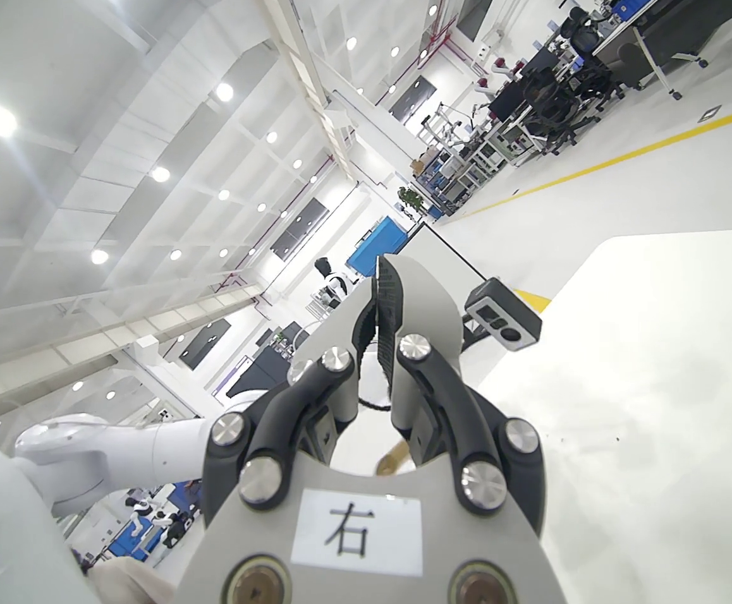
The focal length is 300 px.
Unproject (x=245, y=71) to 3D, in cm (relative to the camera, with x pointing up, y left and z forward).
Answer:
(265.8, 137.9, 317.4)

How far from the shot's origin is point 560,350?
18.87 inches

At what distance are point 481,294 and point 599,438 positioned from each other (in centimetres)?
23.5

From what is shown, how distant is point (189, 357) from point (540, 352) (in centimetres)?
658.6

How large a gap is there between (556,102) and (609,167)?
68.96 inches

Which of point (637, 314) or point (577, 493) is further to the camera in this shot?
point (637, 314)

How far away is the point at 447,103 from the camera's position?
551.5cm

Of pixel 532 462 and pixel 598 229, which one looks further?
pixel 598 229

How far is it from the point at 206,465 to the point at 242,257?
6.54 meters

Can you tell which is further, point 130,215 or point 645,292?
point 130,215

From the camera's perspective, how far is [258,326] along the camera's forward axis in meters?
6.01

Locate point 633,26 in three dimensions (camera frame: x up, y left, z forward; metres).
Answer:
(2.064, -2.032, 1.931)

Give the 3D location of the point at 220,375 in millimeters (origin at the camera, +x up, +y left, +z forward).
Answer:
(-1432, 2794, 5919)

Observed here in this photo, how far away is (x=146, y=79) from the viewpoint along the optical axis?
2378 mm

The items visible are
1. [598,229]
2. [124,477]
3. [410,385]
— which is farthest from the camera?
[598,229]

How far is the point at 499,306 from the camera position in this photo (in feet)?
0.87

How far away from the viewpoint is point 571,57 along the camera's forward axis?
319.9cm

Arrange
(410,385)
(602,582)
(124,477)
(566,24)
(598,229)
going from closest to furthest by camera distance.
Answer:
(410,385)
(602,582)
(124,477)
(598,229)
(566,24)

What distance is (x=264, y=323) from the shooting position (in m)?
6.01

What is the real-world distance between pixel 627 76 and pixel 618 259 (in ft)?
12.15

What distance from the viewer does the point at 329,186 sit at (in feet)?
19.99

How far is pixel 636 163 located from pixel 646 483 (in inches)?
102.77

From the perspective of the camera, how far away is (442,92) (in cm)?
554.8
